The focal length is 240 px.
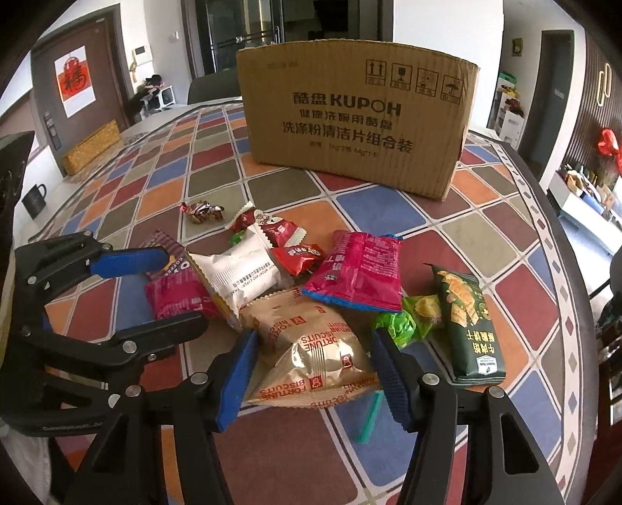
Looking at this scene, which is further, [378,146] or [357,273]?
[378,146]

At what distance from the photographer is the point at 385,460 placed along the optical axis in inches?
3.57

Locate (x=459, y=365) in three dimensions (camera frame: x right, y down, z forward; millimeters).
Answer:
(77, 52, 102)

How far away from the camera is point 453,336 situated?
114 millimetres

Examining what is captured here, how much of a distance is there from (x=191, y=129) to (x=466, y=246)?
0.587 m

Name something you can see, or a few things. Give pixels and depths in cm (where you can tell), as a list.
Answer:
- white pillow-shaped wrapped snack (241,276): 12.5 cm
- red-and-white wrapper (272,227): 17.6 cm
- black mug (33,200)
- small green twisted candy (400,322): 12.0 cm
- dark green chip packet (466,322): 11.7 cm
- small red wrapped sweet (297,256): 15.6 cm

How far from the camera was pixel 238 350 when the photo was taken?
0.094m

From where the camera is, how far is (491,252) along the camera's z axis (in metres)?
0.178

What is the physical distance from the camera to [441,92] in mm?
132

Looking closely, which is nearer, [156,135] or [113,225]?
[113,225]

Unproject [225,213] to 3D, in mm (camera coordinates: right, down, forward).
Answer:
(-87, -53, 220)

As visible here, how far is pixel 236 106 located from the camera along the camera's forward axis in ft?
1.790

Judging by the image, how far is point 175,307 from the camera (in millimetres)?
125

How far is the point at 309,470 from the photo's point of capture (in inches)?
3.53

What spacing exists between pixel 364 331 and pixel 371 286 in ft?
0.092

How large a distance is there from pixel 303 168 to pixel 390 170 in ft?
0.327

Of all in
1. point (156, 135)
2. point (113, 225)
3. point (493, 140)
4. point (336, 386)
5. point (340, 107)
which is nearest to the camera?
point (336, 386)

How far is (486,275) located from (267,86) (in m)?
0.267
